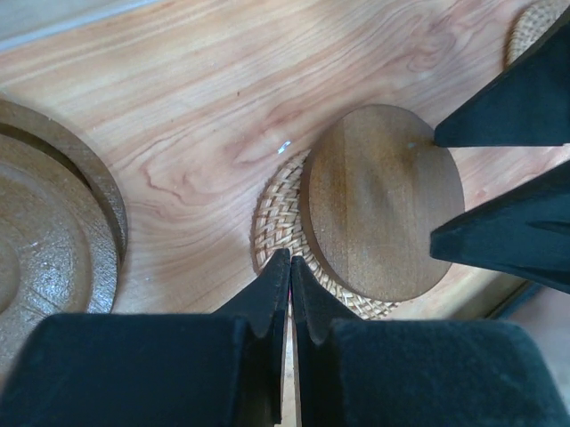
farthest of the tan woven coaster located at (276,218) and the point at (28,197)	The tan woven coaster located at (276,218).
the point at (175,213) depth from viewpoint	17 centimeters.
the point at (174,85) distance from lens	17 centimeters.
